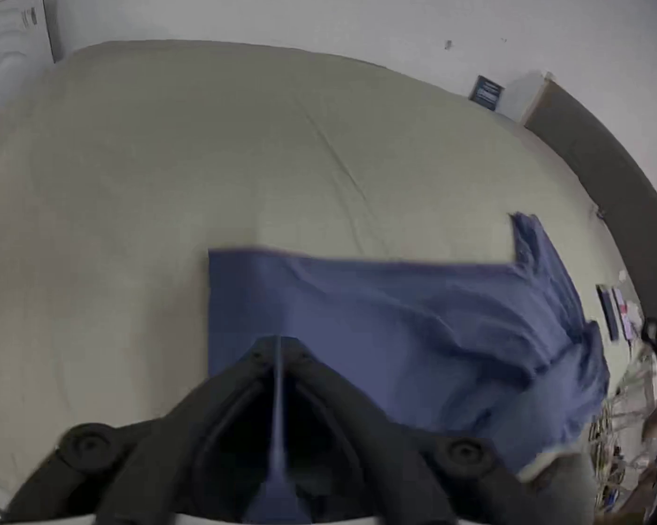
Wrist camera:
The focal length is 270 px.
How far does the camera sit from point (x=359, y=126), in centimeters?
Somewhere near 44.4 cm.
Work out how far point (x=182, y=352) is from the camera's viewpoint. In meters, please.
I'd say 0.185 m.
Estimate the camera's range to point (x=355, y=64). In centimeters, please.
Looks like 75.2 cm.
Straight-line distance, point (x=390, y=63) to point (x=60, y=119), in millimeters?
I'd say 1087 mm.
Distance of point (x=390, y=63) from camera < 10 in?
no
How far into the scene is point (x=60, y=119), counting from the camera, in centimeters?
Approximately 25.0 cm.
